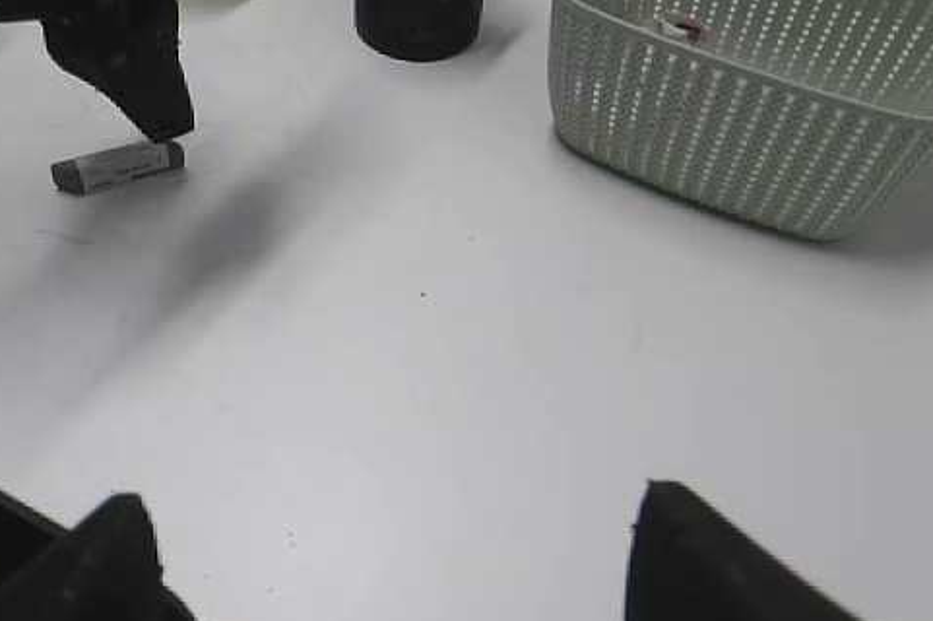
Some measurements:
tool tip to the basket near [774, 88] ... 37.2 cm
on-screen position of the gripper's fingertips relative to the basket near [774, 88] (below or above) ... below
